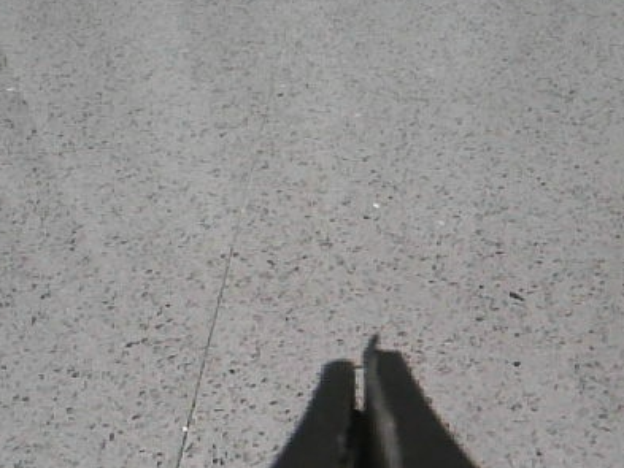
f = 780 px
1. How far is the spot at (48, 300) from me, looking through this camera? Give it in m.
0.341 m.
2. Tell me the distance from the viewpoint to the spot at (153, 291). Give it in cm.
33.9 cm.
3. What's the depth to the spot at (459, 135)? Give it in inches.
15.6 in.
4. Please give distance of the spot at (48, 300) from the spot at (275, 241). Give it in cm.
9.9 cm.
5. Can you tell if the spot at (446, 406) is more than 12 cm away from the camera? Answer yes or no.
Yes.
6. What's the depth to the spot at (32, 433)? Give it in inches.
11.6 in.
